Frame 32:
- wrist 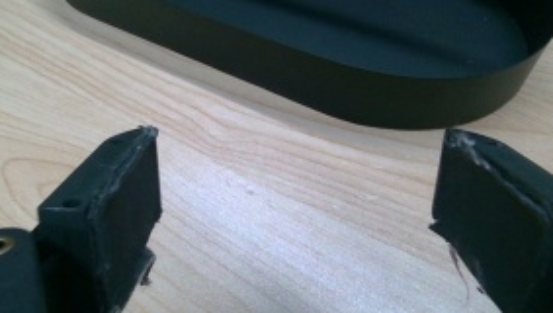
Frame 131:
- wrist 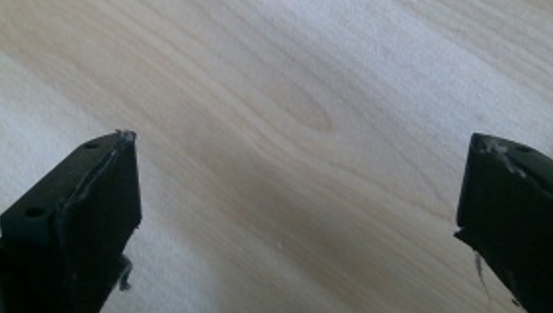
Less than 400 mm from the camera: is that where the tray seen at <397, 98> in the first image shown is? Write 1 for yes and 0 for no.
1
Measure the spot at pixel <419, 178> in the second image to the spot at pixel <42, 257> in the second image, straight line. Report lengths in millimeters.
112 mm
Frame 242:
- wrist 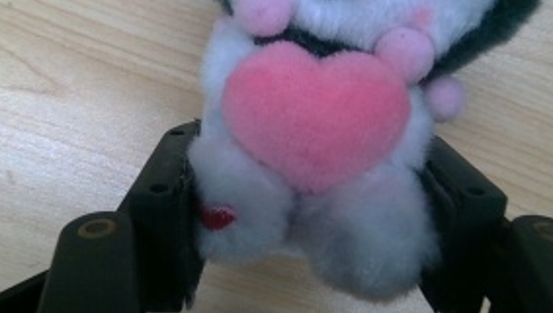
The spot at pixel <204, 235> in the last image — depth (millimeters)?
80 mm
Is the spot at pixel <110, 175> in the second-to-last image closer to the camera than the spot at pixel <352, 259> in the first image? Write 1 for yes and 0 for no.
1
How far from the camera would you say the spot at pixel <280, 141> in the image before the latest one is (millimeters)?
140 mm
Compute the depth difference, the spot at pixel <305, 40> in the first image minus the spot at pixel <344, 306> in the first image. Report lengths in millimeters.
87 mm
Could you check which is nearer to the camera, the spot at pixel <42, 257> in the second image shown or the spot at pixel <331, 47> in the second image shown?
The spot at pixel <42, 257> in the second image shown
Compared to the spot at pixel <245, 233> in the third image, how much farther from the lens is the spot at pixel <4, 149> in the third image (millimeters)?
43 mm
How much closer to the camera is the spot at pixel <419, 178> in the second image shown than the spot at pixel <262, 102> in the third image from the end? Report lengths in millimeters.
55 mm
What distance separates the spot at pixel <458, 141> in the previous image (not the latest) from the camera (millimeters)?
141 mm
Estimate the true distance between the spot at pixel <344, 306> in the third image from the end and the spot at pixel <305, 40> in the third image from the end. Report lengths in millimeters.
140 mm
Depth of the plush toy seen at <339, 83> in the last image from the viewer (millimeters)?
67 mm
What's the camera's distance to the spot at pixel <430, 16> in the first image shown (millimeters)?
241 mm
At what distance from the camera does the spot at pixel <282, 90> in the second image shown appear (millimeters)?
141 mm
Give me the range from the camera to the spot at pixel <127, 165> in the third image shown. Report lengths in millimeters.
123 mm
